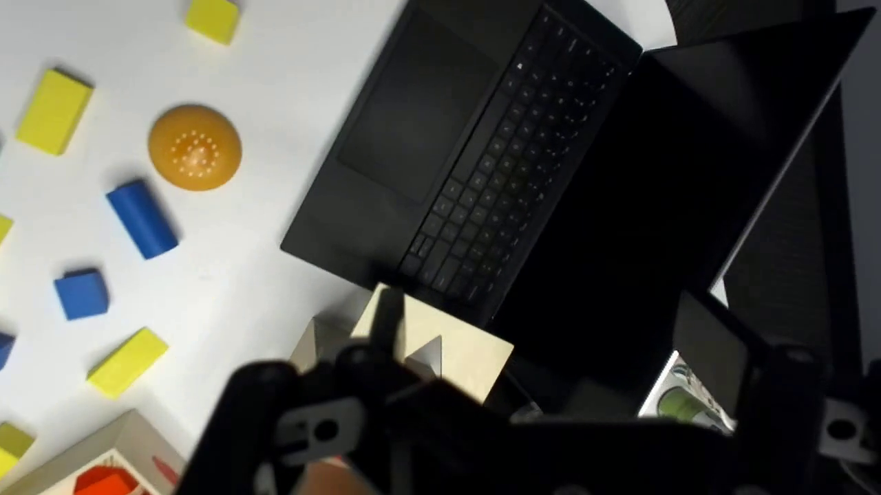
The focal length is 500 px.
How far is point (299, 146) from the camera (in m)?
0.453
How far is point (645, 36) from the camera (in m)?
0.513
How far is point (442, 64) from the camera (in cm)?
46.1
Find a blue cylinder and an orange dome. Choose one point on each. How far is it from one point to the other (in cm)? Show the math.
Blue cylinder: at (133, 201), depth ≈ 40.2 cm
Orange dome: at (194, 143), depth ≈ 41.3 cm
Offset in the image plane ≈ 6.5 cm
Depth offset = 41.3 - 40.2 = 1.1 cm
Straight-line distance = √(offset in the image plane² + depth offset²) = √(6.5² + 1.1²) = 6.6 cm
